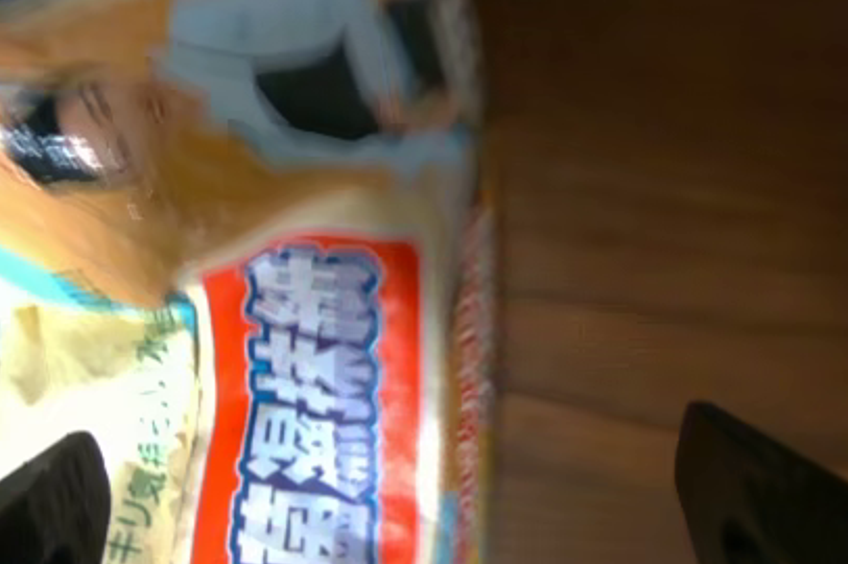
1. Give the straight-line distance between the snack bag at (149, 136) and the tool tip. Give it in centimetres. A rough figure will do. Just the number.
6
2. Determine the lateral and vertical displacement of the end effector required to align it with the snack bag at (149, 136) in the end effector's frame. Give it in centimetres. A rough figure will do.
4 to the left, 4 up
